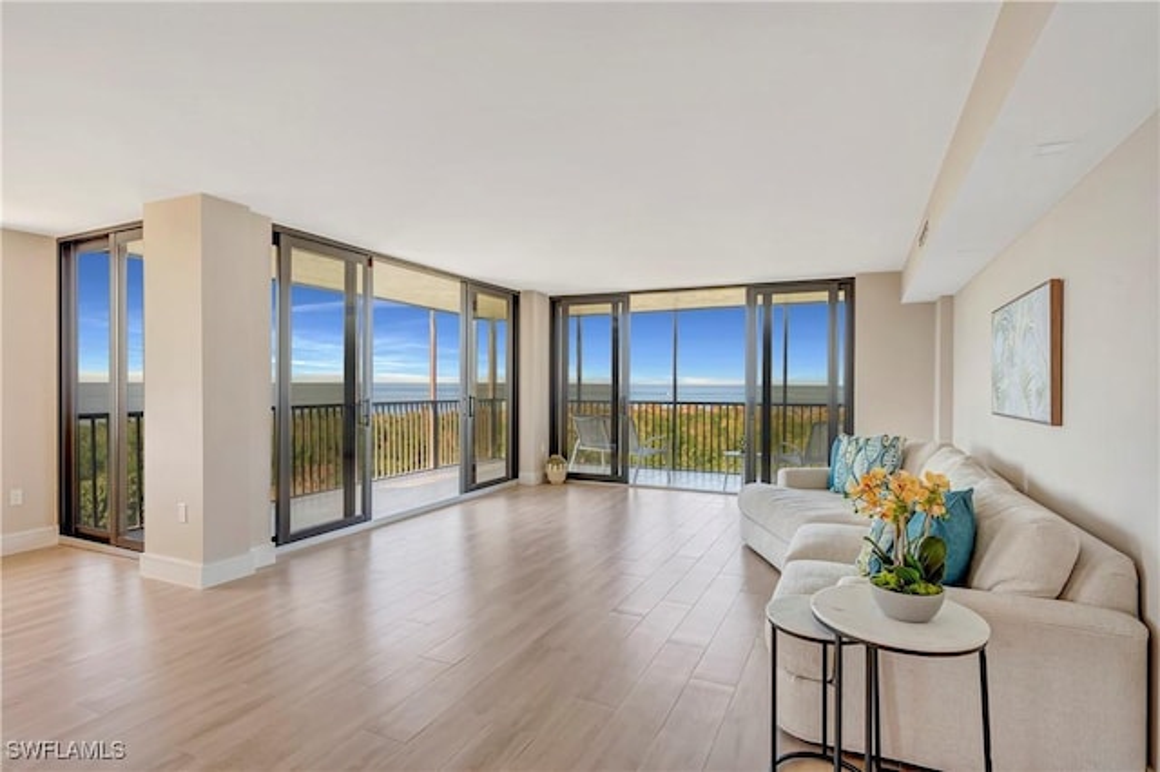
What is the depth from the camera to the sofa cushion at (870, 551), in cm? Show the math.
Edge pixels: (884, 522), (866, 577)
Physical span across the view ≈ 23.9 cm
Span in pixels = √((884 − 866)² + (577 − 522)²) = 58 px
Focal length ≈ 590 px
Distance = focal length × physical span ÷ span in pixels = 590 × 23.9 ÷ 58 = 243.1 cm
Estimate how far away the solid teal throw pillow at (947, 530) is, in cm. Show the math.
Edge pixels: (949, 490), (949, 586)
Physical span across the view ≈ 35.8 cm
Span in pixels = 586 − 490 = 96 px
Distance = focal length × physical span ÷ span in pixels = 590 × 35.8 ÷ 96 = 220.0 cm
